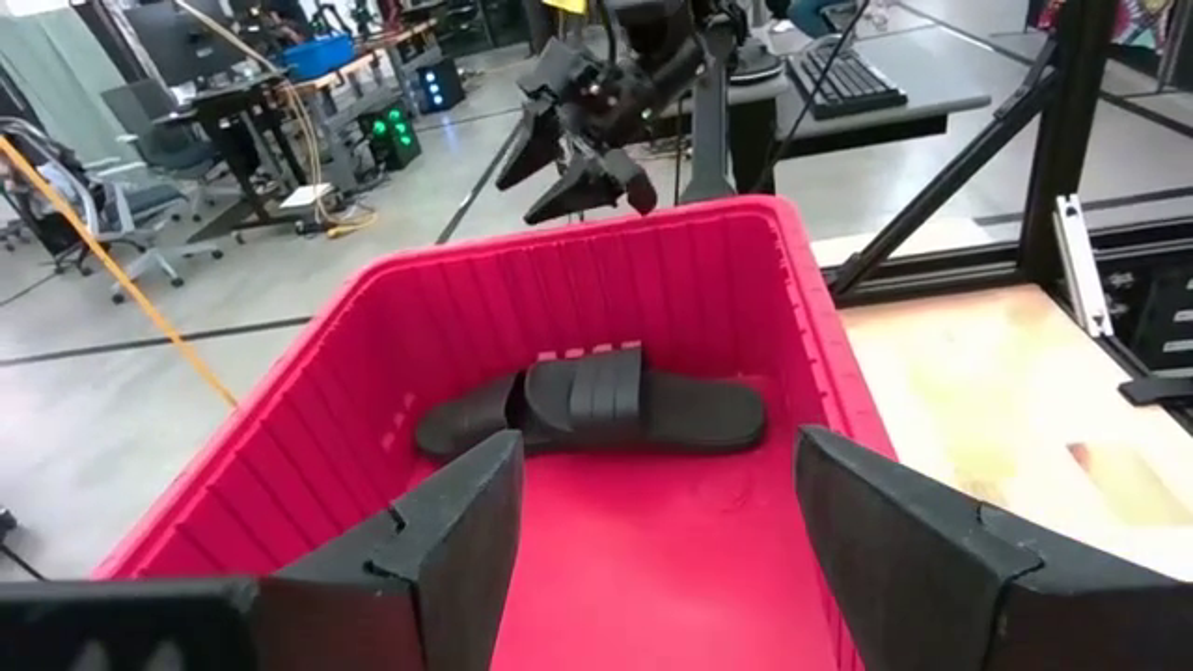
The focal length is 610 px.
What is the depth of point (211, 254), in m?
4.105
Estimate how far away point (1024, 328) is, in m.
0.638
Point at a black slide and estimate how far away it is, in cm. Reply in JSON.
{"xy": [589, 403], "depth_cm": 55.7}
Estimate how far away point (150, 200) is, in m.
3.941
